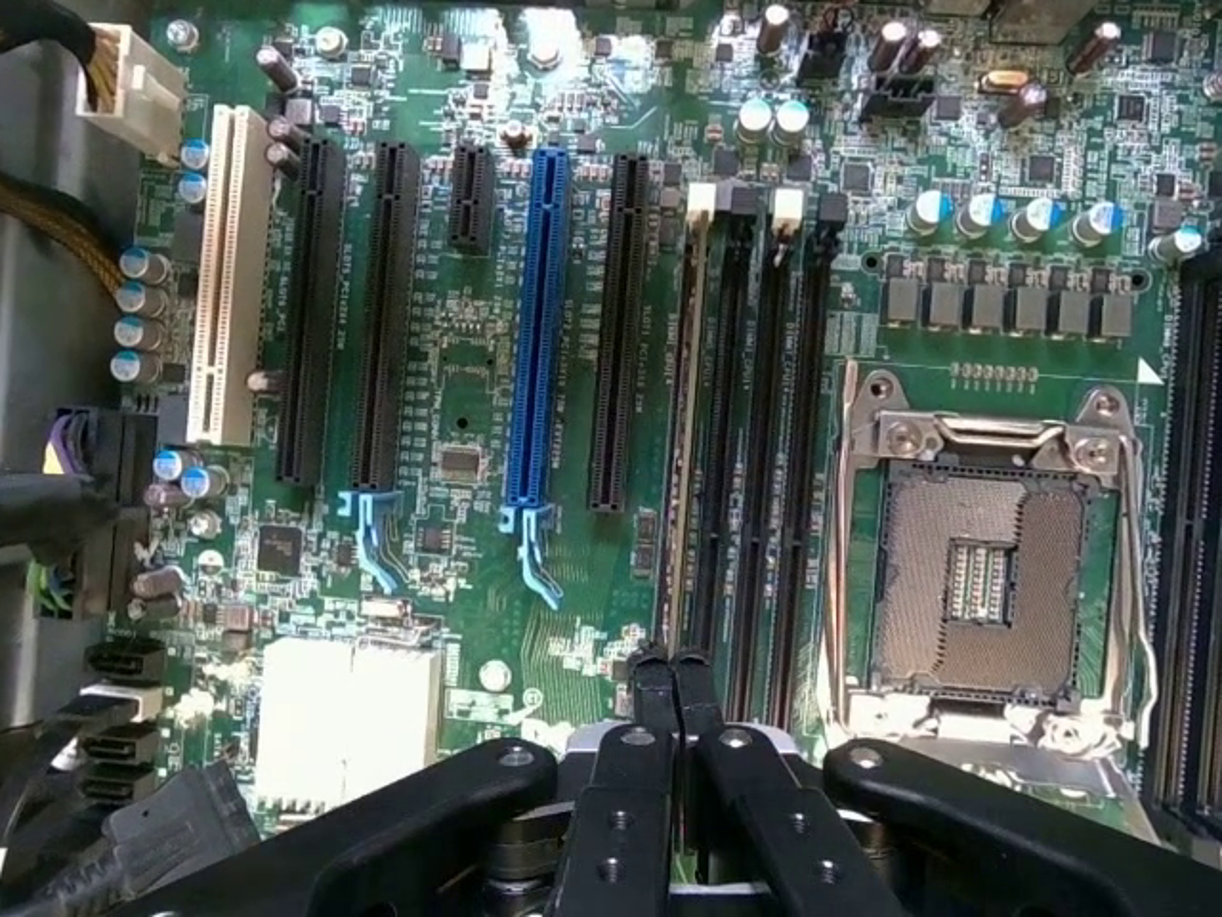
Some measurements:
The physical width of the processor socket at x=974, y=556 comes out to 3 inches.
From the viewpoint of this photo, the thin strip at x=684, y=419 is 8 inches away.
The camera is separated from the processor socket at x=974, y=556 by 7 inches.
